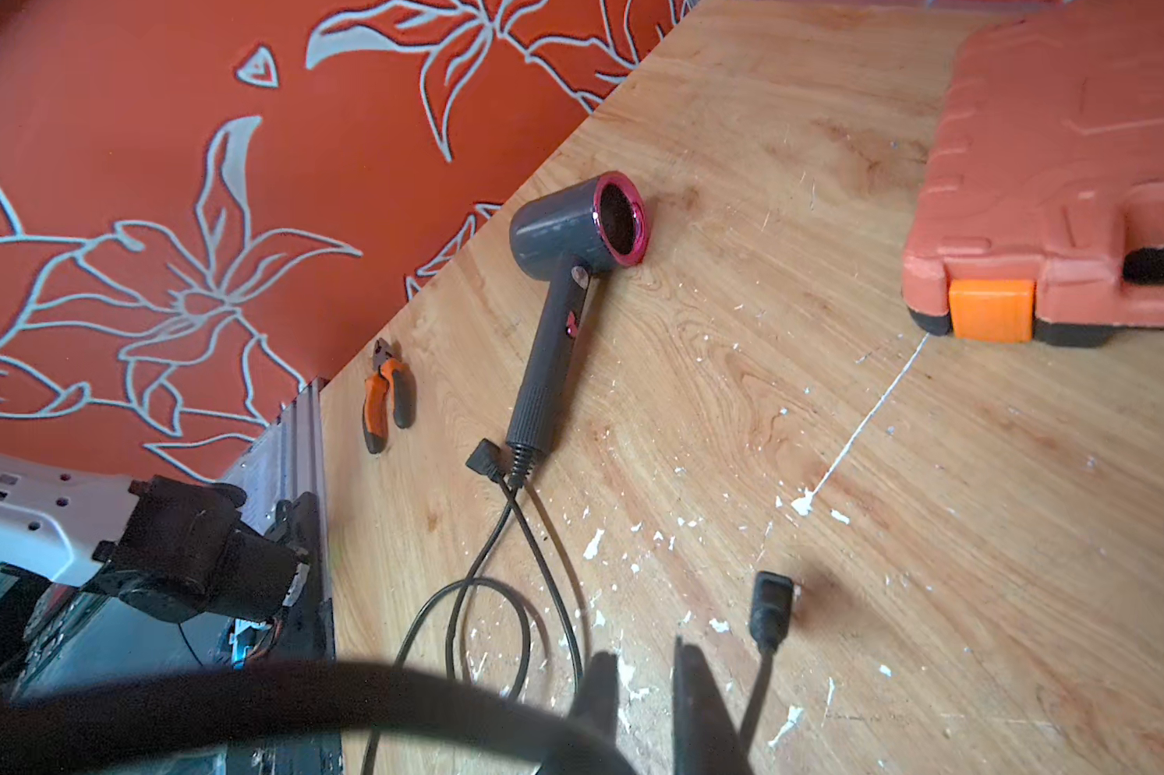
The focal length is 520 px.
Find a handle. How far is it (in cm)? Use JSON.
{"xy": [532, 425], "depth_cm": 39.8}
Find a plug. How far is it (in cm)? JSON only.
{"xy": [770, 584], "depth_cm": 26.4}
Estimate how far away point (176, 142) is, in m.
0.547
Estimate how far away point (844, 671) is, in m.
0.243
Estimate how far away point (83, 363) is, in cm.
59.6
